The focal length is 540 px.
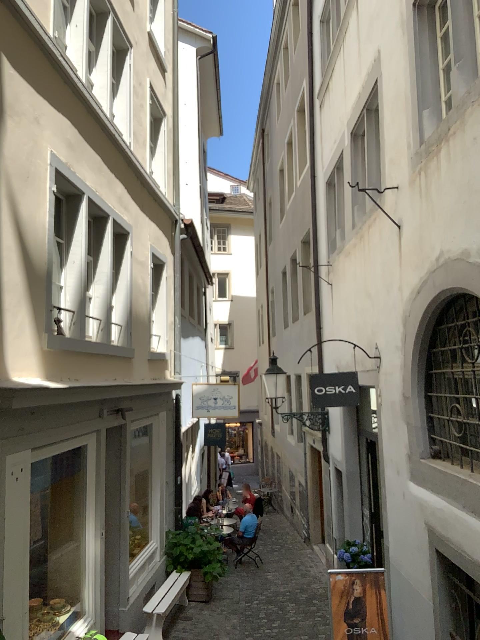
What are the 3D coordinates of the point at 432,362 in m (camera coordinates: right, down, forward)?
(1.71, 0.40, 4.79)

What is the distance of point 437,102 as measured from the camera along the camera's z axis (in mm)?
4379

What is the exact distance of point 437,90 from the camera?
4.40 m

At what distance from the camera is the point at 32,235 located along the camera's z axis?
4434 millimetres

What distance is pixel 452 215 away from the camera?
13.5ft

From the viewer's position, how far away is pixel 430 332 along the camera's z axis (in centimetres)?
478

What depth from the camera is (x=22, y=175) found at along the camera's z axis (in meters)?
4.33

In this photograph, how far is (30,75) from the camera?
482 cm

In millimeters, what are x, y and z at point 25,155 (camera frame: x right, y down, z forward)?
(-1768, -1335, 4398)

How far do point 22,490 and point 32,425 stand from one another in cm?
51

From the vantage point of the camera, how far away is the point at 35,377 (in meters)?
4.38

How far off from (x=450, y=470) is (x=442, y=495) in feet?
0.82

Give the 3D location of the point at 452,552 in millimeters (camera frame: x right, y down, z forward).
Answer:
(1765, 1955, 4484)

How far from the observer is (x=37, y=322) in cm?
447
